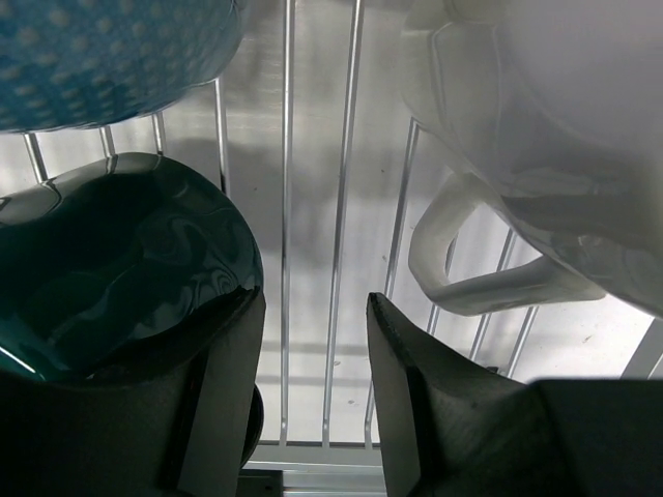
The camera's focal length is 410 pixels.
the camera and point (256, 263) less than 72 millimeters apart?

no

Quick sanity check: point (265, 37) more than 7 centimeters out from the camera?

yes

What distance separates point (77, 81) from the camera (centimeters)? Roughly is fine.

7 centimeters

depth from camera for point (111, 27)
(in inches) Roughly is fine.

3 inches

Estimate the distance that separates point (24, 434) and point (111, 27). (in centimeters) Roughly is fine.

6 centimeters

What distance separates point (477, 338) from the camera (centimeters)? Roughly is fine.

26 centimeters

